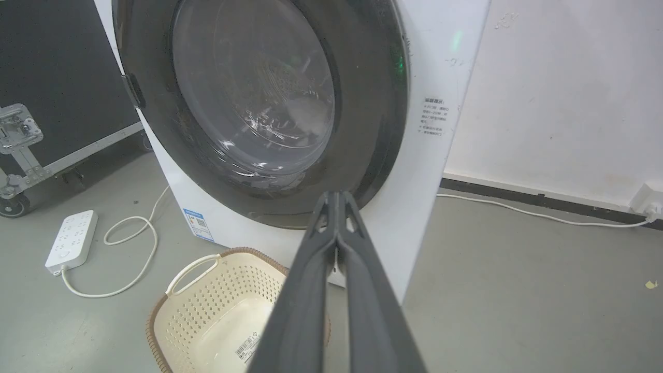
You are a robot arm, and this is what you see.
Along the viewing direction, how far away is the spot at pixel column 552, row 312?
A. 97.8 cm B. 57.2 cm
B
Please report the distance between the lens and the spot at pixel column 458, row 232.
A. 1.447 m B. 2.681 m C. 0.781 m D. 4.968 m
C
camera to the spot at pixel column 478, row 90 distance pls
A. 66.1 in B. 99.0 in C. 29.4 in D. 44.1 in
C
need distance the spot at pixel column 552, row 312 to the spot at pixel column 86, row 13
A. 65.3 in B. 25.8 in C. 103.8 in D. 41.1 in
A
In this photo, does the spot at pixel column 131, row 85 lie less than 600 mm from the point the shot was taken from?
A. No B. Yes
B
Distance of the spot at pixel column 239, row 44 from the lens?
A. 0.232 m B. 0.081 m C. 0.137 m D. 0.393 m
D
